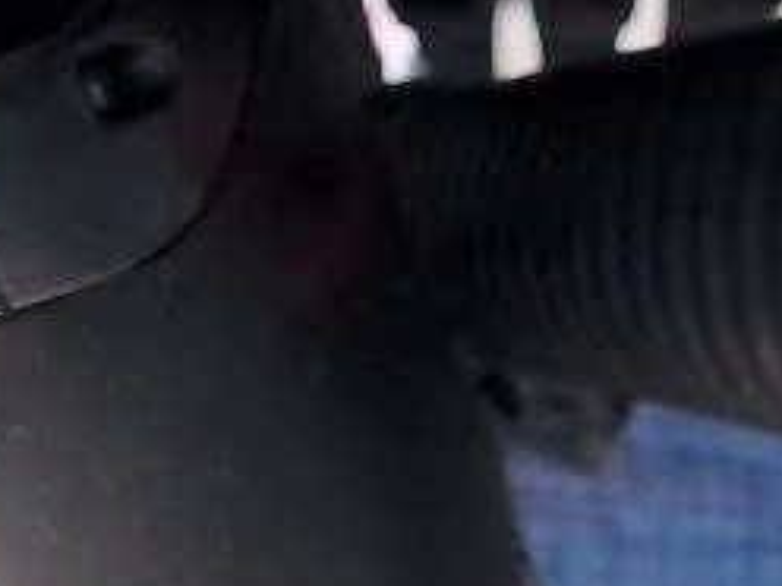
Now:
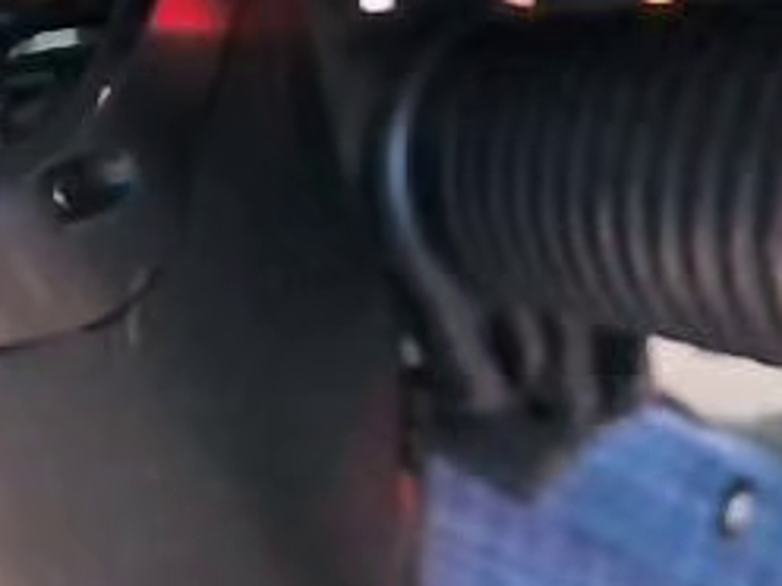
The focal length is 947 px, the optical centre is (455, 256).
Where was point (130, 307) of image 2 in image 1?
moved
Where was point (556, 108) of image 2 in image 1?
moved
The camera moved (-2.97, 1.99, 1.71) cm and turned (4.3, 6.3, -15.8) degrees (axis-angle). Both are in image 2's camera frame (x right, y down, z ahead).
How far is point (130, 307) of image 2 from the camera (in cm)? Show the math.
Match in image 1: it moved, so can't triangulate
Estimated depth ≈ 6.3 cm
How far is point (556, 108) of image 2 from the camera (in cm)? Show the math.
Match in image 1: it moved, so can't triangulate
Estimated depth ≈ 8.0 cm
